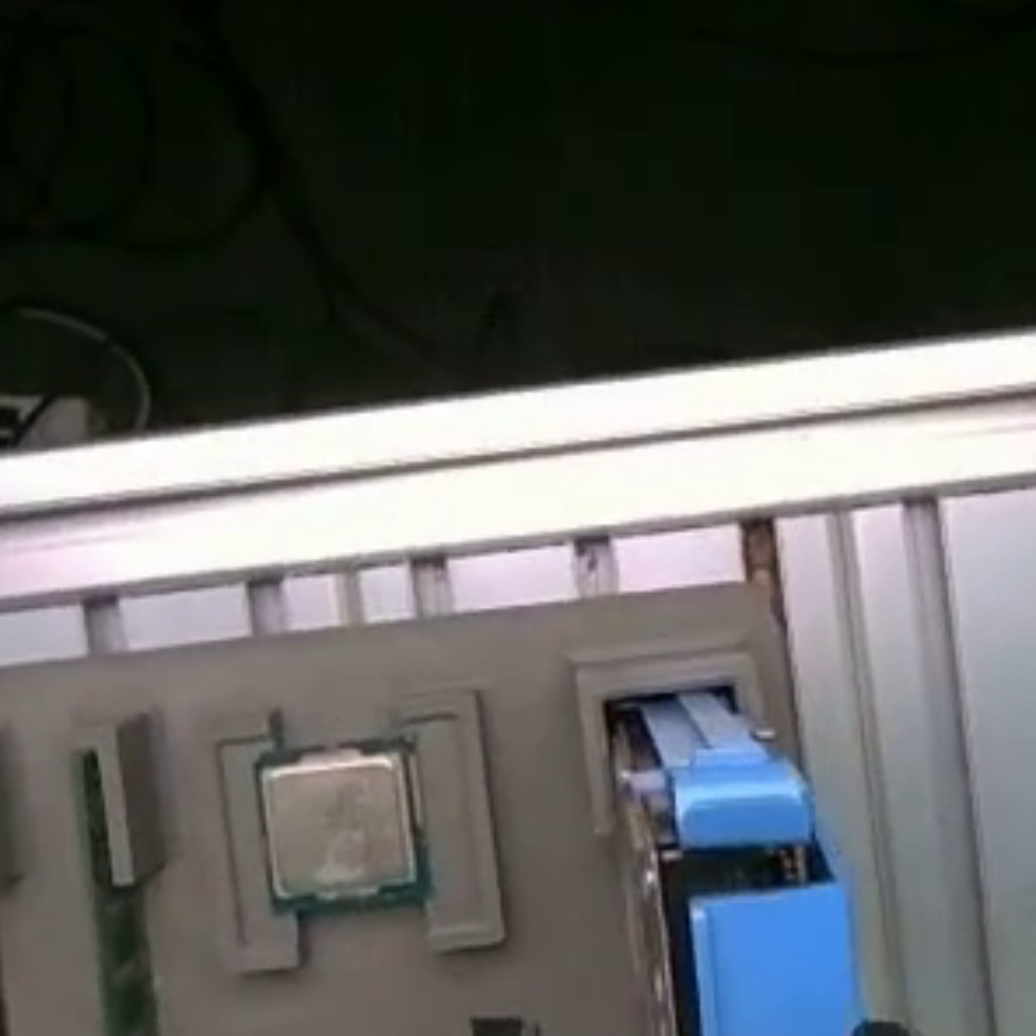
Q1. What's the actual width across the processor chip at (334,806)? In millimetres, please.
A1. 34

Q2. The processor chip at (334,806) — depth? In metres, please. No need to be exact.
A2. 0.31

